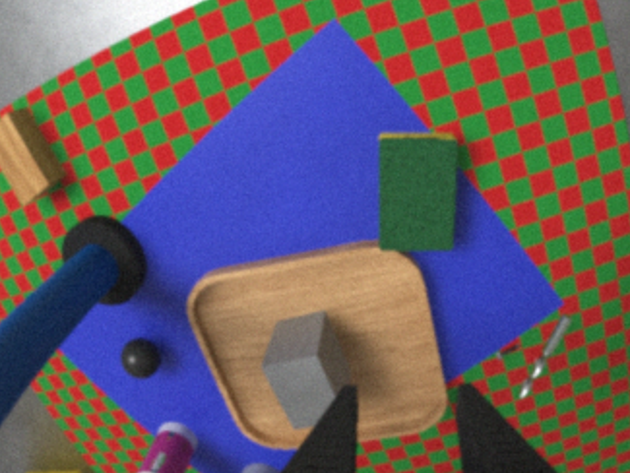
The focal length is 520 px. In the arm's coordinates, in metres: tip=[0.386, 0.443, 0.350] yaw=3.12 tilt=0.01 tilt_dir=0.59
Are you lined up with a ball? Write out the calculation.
Ball: pixel (140, 357)
Going straight down, the gripper lands at: (394, 177)
Offset right in the image: about -0.244 m
Offset up in the image: about -0.180 m
Image right, in the arm's axes = (cos(yaw), sin(yaw)) = (cos(3.12), sin(3.12)) = (-1.000, 0.022)
Image up, in the arm's axes = (-sin(yaw), cos(yaw)) = (-0.022, -1.000)
Move = offset right * image right + offset up * image up = -0.244 * (-1.000, 0.022) + (-0.180) * (-0.022, -1.000) = (0.248, 0.175) m
New position = tip + move = (0.386, 0.443) + (0.248, 0.175) = (0.634, 0.618) m
Distance to move = sqrt(0.248^2 + 0.175^2) = 0.304 m
Lined up (within 0.02 m)? 0.304 >= 0.02, so no
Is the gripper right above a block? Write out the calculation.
Block: pixel (305, 367)
Going straight down, the gripper lands at: (394, 177)
Offset right in the image: about -0.071 m
Offset up in the image: about -0.147 m
Image right, in the arm's axes = (cos(yaw), sin(yaw)) = (cos(3.12), sin(3.12)) = (-1.000, 0.022)
Image up, in the arm's axes = (-sin(yaw), cos(yaw)) = (-0.022, -1.000)
Move = offset right * image right + offset up * image up = -0.071 * (-1.000, 0.022) + (-0.147) * (-0.022, -1.000) = (0.074, 0.145) m
New position = tip + move = (0.386, 0.443) + (0.074, 0.145) = (0.460, 0.588) m
Distance to move = sqrt(0.074^2 + 0.145^2) = 0.163 m
Lined up (within 0.02 m)? 0.163 >= 0.02, so no
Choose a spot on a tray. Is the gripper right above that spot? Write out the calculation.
Tray: pixel (363, 324)
Going straight down, the gripper lands at: (394, 177)
Offset right in the image: about -0.027 m
Offset up in the image: about -0.151 m
Image right, in the arm's axes = (cos(yaw), sin(yaw)) = (cos(3.12), sin(3.12)) = (-1.000, 0.022)
Image up, in the arm's axes = (-sin(yaw), cos(yaw)) = (-0.022, -1.000)
Move = offset right * image right + offset up * image up = -0.027 * (-1.000, 0.022) + (-0.151) * (-0.022, -1.000) = (0.030, 0.150) m
New position = tip + move = (0.386, 0.443) + (0.030, 0.150) = (0.416, 0.593) m
Distance to move = sqrt(0.030^2 + 0.150^2) = 0.153 m
Lined up (within 0.02 m)? 0.153 >= 0.02, so no
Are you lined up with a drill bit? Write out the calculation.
Drill bit: pixel (547, 351)
Going straight down, the gripper lands at: (394, 177)
Offset right in the image: about 0.154 m
Offset up in the image: about -0.182 m
Image right, in the arm's axes = (cos(yaw), sin(yaw)) = (cos(3.12), sin(3.12)) = (-1.000, 0.022)
Image up, in the arm's axes = (-sin(yaw), cos(yaw)) = (-0.022, -1.000)
Move = offset right * image right + offset up * image up = 0.154 * (-1.000, 0.022) + (-0.182) * (-0.022, -1.000) = (-0.150, 0.185) m
New position = tip + move = (0.386, 0.443) + (-0.150, 0.185) = (0.236, 0.628) m
Distance to move = sqrt((-0.150)^2 + 0.185^2) = 0.238 m
Lined up (within 0.02 m)? 0.238 >= 0.02, so no
